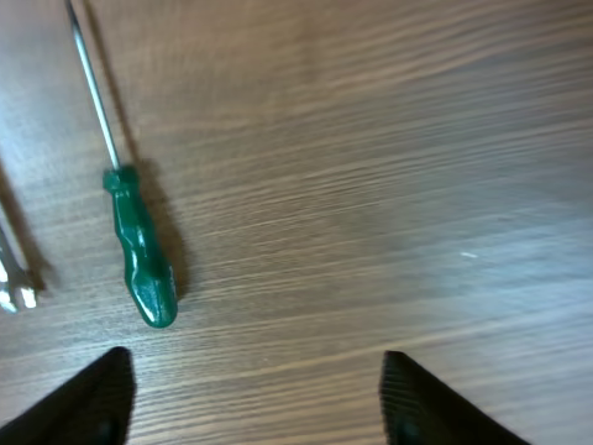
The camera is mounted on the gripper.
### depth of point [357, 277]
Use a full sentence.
Measured from the camera, point [357, 277] is 19.0 centimeters away.

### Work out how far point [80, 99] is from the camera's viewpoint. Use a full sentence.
Along the camera's viewing axis, point [80, 99] is 15.6 centimeters out.

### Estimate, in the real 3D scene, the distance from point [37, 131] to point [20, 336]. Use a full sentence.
The distance from point [37, 131] to point [20, 336] is 10.5 centimeters.

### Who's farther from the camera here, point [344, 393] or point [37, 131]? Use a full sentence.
Between point [37, 131] and point [344, 393], the one that lies farther from the camera is point [344, 393].

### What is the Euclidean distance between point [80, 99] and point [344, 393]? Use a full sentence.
The distance from point [80, 99] to point [344, 393] is 18.8 centimeters.

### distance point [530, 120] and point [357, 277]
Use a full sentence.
Point [530, 120] and point [357, 277] are 9.7 centimeters apart.

